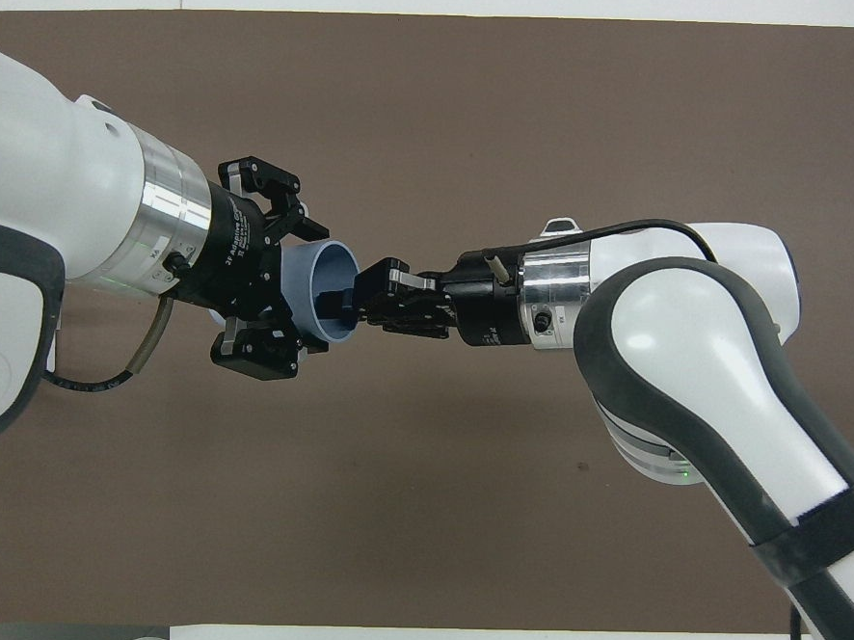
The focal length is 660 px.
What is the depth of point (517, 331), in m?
0.481
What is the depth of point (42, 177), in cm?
27.2
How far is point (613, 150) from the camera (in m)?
0.876
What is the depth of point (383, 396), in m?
0.844
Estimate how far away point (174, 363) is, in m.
0.838
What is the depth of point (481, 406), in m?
0.842
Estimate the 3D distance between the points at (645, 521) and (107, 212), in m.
0.728
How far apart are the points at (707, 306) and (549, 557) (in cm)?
59.0
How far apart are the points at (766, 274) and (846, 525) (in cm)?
18.0
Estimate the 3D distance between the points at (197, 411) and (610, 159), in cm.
63.1
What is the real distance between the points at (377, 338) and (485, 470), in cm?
21.8
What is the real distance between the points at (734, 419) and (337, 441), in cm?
61.3
